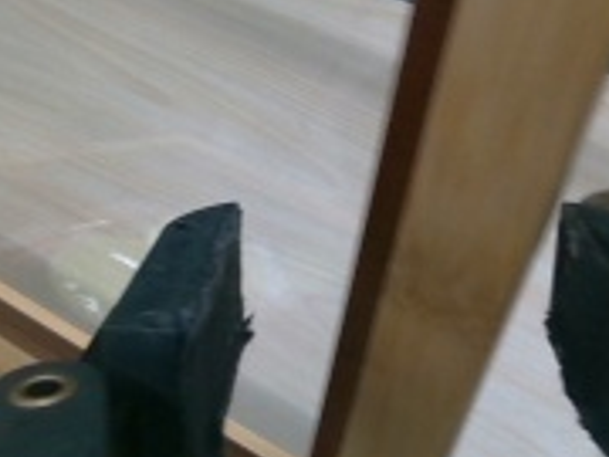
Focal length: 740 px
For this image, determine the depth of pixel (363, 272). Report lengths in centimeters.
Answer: About 11.2 cm.
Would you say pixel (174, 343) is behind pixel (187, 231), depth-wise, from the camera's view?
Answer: No.
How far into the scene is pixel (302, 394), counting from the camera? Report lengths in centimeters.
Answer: About 26.2 cm.
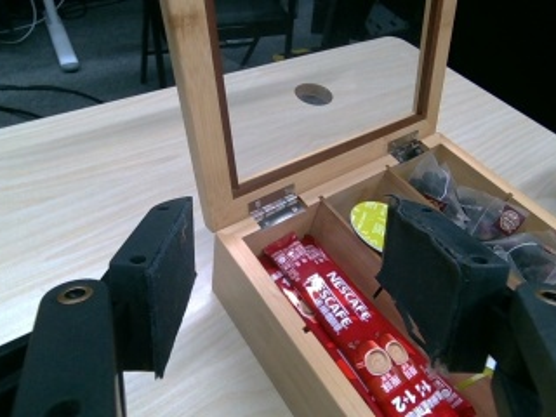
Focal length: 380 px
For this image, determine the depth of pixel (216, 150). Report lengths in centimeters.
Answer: About 21.3 cm.
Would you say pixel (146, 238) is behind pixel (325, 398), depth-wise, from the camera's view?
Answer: No.
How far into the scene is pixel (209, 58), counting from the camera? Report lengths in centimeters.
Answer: About 18.9 cm.
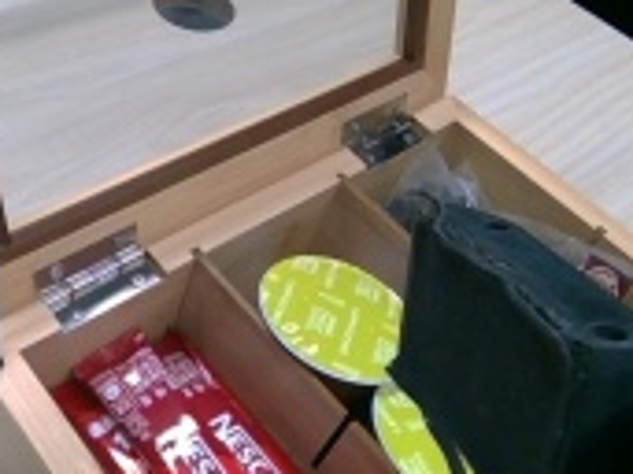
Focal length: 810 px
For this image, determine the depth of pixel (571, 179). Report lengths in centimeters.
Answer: About 46.5 cm.
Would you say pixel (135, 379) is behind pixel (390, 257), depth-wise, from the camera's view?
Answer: No.
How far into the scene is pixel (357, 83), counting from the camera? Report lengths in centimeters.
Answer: About 31.7 cm.
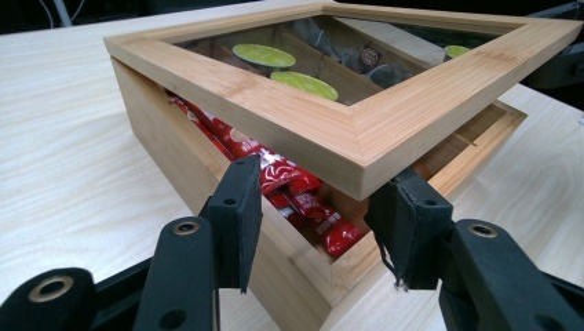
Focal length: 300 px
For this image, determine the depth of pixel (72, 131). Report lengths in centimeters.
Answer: About 26.3 cm.
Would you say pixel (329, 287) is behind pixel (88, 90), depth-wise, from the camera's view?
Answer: No.
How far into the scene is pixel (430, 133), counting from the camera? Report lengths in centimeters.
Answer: About 8.8 cm.
